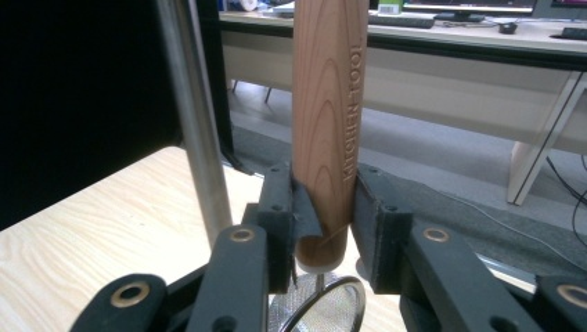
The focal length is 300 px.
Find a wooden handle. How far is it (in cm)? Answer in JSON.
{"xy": [331, 20], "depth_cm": 7.6}
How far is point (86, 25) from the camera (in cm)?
90.9
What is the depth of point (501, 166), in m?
1.73
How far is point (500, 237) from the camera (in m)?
1.30
